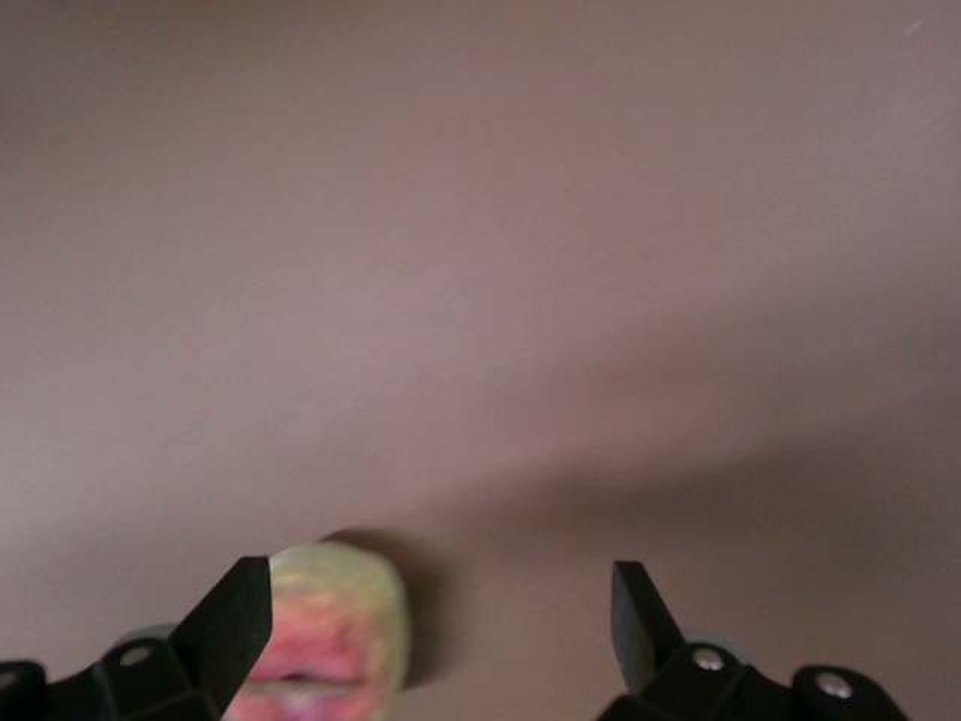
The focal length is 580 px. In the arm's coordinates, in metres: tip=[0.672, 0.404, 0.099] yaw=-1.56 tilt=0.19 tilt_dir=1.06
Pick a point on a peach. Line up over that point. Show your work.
Peach: pixel (332, 664)
Where the gripper would land: (495, 489)
Gap right in the image ≈ -0.054 m
Gap up in the image ≈ -0.053 m
Image right, in the arm's axes = (cos(yaw), sin(yaw)) = (cos(-1.56), sin(-1.56)) = (0.011, -1.000)
Image up, in the arm's axes = (-sin(yaw), cos(yaw)) = (1.000, 0.011)
Move = gap right * image right + gap up * image up = -0.054 * (0.011, -1.000) + (-0.053) * (1.000, 0.011) = (-0.054, 0.053) m
Goal = tip + move = (0.672, 0.404) + (-0.054, 0.053) = (0.618, 0.457) m
Distance to move = sqrt((-0.054)^2 + 0.053^2) = 0.076 m
Lined up before the move (within 0.02 m)? 0.076 >= 0.02, so no
